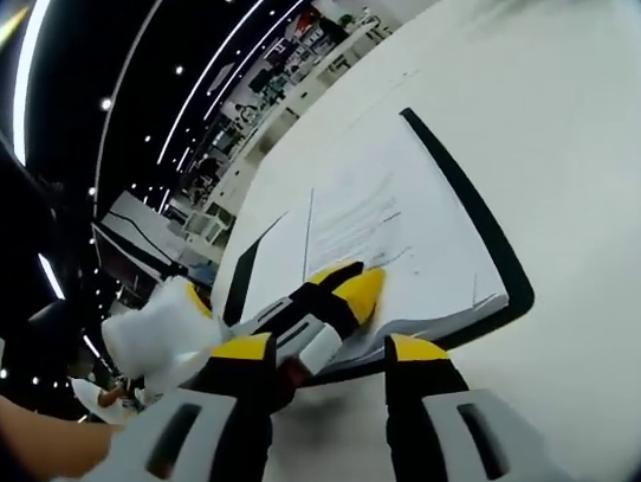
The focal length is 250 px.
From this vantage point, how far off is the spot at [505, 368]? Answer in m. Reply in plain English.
The z-distance from the camera to the spot at [505, 368] is 0.095 m.
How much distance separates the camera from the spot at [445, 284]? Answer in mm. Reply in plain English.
Along the camera's viewing axis, the spot at [445, 284] is 144 mm out.
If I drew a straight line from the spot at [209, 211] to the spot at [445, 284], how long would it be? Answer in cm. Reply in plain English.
Measured in 3D, the distance from the spot at [209, 211] to the spot at [445, 284] is 344.8 cm.
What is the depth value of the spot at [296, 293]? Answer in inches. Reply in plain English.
The spot at [296, 293] appears at a camera distance of 8.2 in.
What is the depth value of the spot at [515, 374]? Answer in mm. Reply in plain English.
Seen from the camera, the spot at [515, 374] lies at a depth of 88 mm.
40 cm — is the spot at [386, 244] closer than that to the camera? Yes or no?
yes
